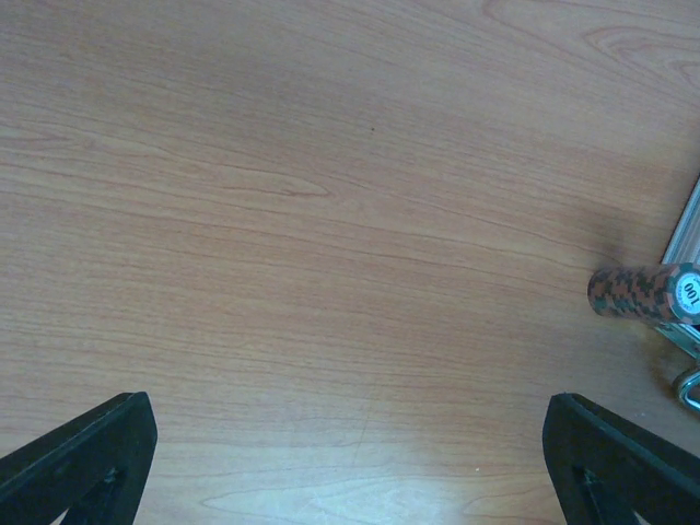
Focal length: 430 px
sideways move to the cylinder (inches):
8.0 to the right
the cylinder camera depth (inches):
10.7
